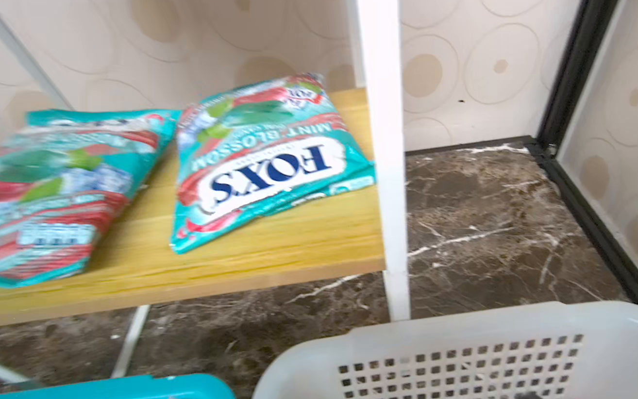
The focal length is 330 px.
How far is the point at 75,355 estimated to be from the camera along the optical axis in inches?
14.48

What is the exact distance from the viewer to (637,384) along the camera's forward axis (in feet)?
0.58

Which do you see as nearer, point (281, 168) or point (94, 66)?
point (281, 168)

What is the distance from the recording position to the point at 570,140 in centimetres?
46.6

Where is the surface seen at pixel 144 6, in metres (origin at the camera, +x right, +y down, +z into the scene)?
(-0.207, -0.216, 0.444)

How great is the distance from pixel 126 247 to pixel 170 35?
0.34 meters

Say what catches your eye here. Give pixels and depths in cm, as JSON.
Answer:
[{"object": "white basket", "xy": [472, 332], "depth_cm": 19.0}]

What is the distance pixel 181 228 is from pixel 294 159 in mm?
77

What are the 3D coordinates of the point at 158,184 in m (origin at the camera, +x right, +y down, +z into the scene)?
(-0.118, -0.009, 0.261)

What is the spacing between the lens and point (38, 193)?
0.22 meters

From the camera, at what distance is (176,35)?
0.46 meters

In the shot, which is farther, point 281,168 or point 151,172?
point 151,172

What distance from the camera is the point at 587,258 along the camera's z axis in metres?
0.32

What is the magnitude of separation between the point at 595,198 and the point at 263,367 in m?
0.48

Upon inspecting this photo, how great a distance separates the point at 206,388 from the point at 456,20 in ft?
1.52

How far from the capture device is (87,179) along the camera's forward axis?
0.23 metres

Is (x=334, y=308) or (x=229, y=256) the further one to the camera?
(x=334, y=308)

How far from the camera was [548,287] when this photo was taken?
12.00 inches
